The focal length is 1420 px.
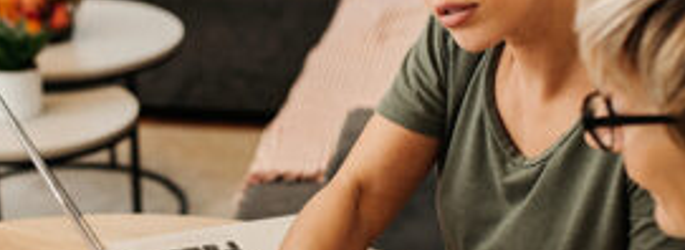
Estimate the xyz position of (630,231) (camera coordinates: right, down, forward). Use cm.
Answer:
(27, 10, 136)

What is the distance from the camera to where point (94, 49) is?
10.1 ft

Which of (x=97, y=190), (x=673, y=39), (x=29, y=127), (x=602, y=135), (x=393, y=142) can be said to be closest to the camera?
(x=673, y=39)

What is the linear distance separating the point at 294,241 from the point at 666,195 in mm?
571

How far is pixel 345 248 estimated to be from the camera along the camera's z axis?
1.52 m

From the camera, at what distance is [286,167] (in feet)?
8.25

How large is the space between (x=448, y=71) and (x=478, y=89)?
0.16ft

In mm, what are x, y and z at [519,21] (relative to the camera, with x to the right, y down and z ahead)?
(170, -100, 1385)

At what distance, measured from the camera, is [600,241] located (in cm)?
138

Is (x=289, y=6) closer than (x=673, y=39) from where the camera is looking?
No

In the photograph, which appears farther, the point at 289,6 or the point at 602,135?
the point at 289,6

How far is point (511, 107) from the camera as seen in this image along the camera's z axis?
1479 mm

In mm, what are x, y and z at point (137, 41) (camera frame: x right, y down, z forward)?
(-457, -186, 3137)

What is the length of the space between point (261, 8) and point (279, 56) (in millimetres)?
136

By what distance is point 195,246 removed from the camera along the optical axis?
1580 millimetres

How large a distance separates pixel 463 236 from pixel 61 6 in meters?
1.76

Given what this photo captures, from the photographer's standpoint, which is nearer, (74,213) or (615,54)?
(615,54)

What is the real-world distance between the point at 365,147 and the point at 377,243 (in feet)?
2.21

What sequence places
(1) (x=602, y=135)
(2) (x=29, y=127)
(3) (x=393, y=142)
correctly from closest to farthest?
(1) (x=602, y=135)
(3) (x=393, y=142)
(2) (x=29, y=127)

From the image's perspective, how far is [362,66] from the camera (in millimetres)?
3085

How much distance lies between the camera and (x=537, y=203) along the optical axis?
4.68 feet

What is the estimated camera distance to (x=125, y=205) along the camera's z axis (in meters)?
3.23

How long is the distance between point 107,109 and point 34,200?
50 centimetres
